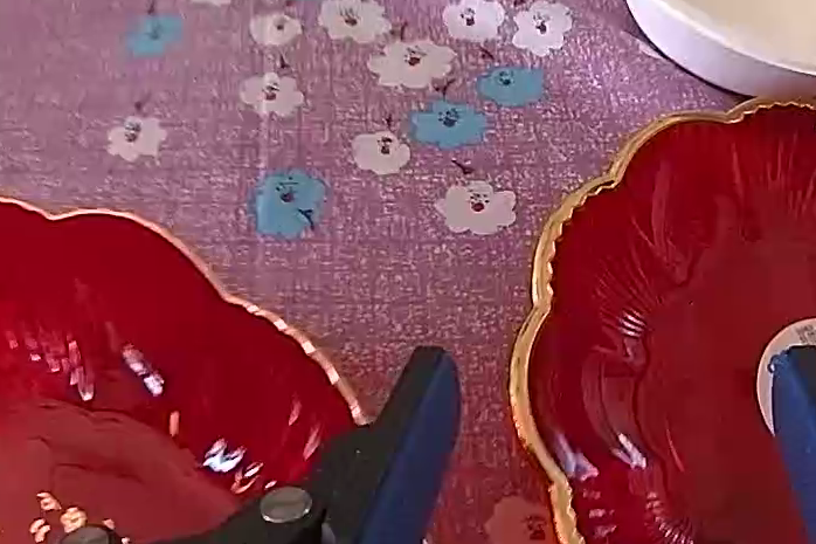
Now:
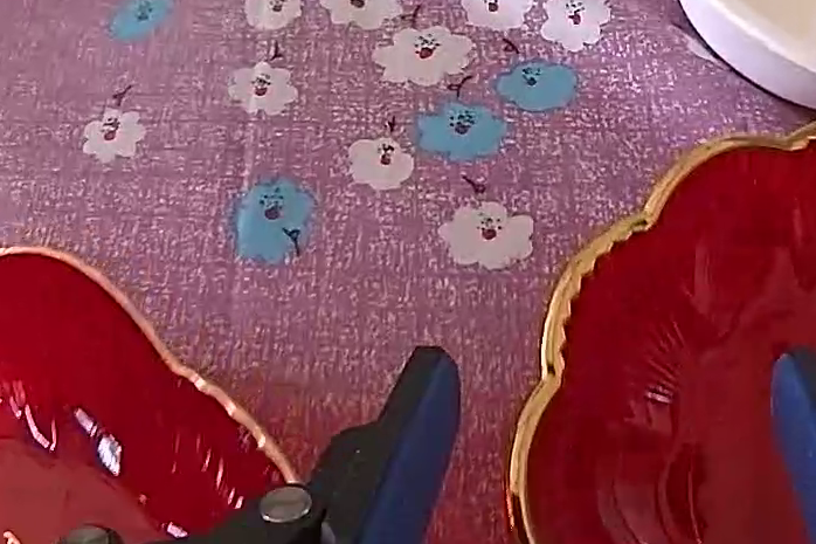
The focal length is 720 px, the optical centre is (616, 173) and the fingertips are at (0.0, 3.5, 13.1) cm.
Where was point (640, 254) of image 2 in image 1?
[607, 210]
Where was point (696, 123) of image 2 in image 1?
[649, 111]
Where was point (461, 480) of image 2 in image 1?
[465, 412]
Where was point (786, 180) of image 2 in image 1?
[727, 148]
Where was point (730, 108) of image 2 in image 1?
[677, 97]
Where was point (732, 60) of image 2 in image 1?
[677, 58]
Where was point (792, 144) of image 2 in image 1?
[730, 118]
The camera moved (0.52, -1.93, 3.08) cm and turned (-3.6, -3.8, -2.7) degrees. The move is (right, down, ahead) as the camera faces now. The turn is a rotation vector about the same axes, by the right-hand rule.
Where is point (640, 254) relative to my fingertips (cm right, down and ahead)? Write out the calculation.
In image 1: (607, 210)
Lens distortion: small
Without the rotation = (607, 210) rotated by (3.6, 3.8, 2.7) degrees = (654, 165)
Parallax in y = 165 - 254 = -89 px
Pixels from centre = 165 - 173 = -8 px
Depth = (focal length × move down - pixels from centre × move ahead) / parallax = (720 × (-1.93) - (-8) × 3.08) / (-89) = (-1389.6 - (-24.64)) / (-89) = -1364.96 / (-89) = 15.3 cm
Right of the camera = (x - centre x) × depth / focal length = (640 - 616) × 15.3 / 720 = 0.5 cm
Down from the camera = (y - centre y) × depth / focal length = (254 - 173) × 15.3 / 720 = 1.7 cm
Offset = (right, down, depth) - fingertips = (0.5, 1.7, 15.3) - (0.0, 3.5, 13.1) = (0.5, -1.8, 2.2) cm
Between the fingers? no
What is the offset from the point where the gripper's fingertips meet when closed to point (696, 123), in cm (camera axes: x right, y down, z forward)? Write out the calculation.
In image 1: (649, 111)
Lens distortion: small
Without the rotation = (649, 111) rotated by (3.6, 3.8, 2.7) degrees = (701, 67)
Parallax in y = 67 - 123 = -56 px
Pixels from centre = 67 - 173 = -106 px
Depth = (focal length × move down - pixels from centre × move ahead) / parallax = (720 × (-1.93) - (-106) × 3.08) / (-56) = (-1389.6 - (-326.48)) / (-56) = -1063.12 / (-56) = 19.0 cm
Right of the camera = (x - centre x) × depth / focal length = (696 - 616) × 19.0 / 720 = 2.1 cm
Down from the camera = (y - centre y) × depth / focal length = (123 - 173) × 19.0 / 720 = -1.3 cm
Offset = (right, down, depth) - fingertips = (2.1, -1.3, 19.0) - (0.0, 3.5, 13.1) = (2.1, -4.8, 5.9) cm
Between the fingers? no
